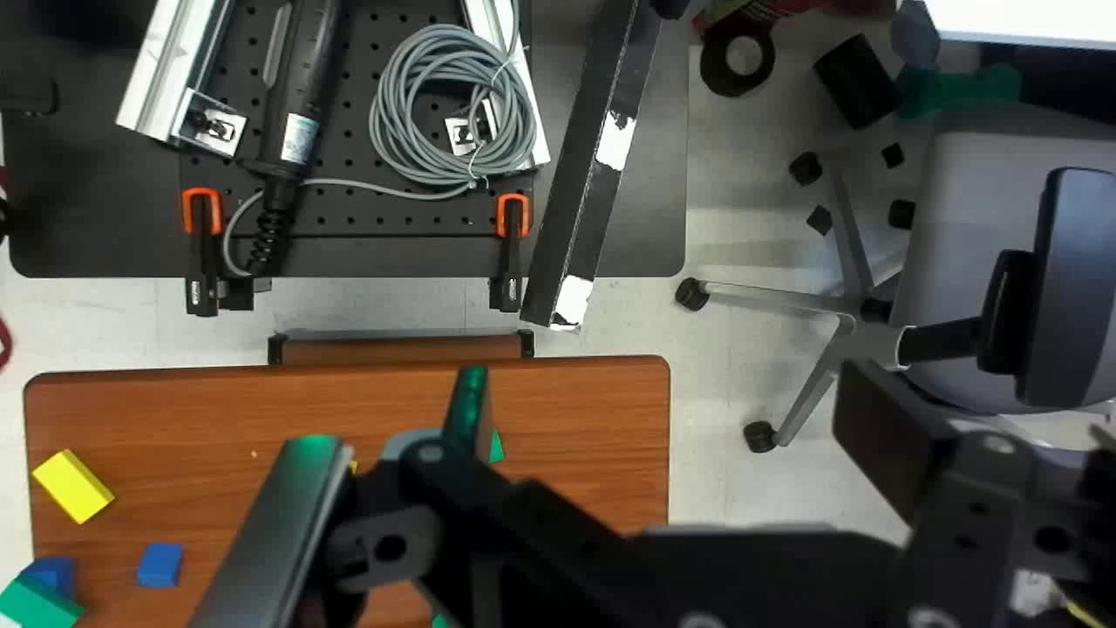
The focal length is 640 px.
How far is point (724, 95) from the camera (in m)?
1.390
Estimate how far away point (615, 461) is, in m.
0.648
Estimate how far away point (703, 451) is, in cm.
147.9
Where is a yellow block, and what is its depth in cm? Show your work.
Position in the image: (83, 495)
Opposite edges: (48, 459), (97, 511)
Apparent size = √((97 − 48)² + (511 − 459)²) = 71 px
Real size ≈ 6.1 cm
Depth = focal length × real size / apparent size = 640 × 6.1 / 71 = 55.0 cm
